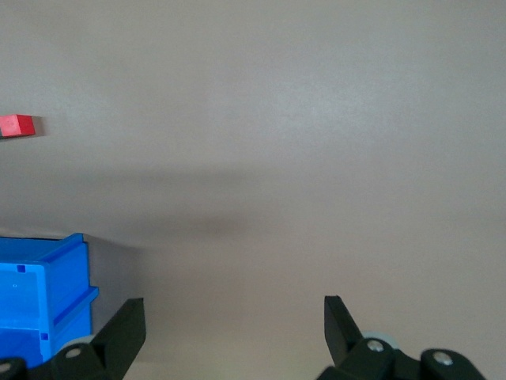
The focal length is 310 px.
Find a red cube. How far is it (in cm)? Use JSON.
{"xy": [14, 126], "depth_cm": 54.4}
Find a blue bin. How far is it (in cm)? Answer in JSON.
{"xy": [48, 294], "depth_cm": 48.9}
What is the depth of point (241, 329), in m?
0.639
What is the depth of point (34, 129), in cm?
57.9
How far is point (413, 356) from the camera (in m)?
0.631
